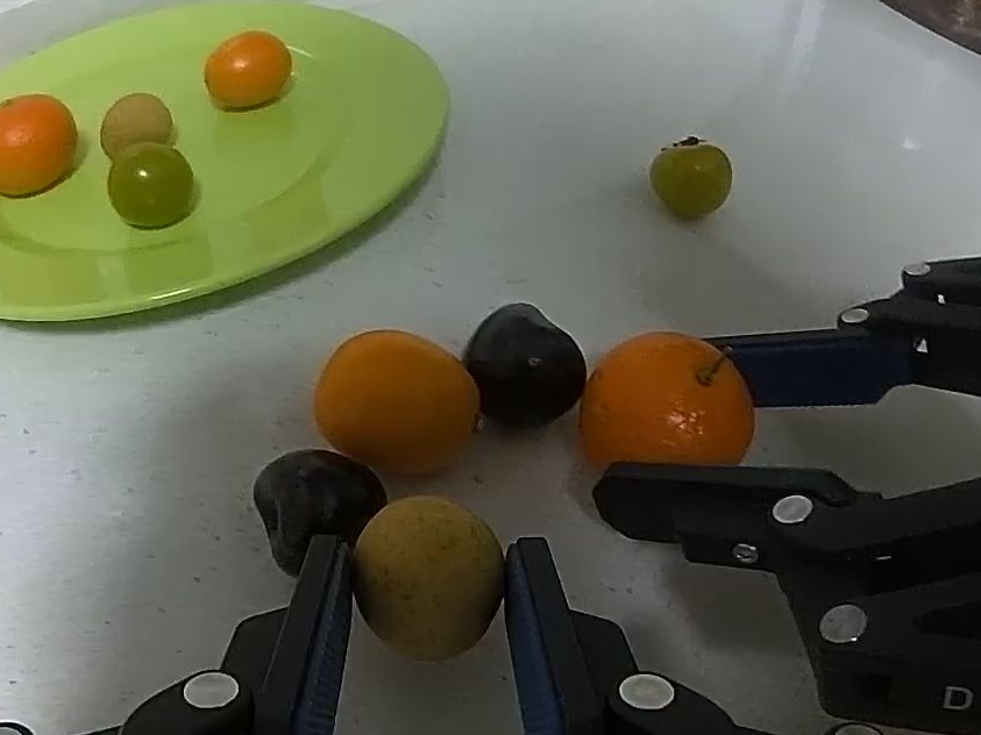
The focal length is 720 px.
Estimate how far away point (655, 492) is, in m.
0.135
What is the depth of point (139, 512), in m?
0.160
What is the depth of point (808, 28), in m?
0.406
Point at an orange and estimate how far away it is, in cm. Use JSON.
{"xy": [392, 398], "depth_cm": 15.3}
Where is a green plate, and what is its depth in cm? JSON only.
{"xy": [296, 172], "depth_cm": 24.0}
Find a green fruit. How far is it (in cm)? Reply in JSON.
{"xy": [690, 172], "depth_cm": 22.7}
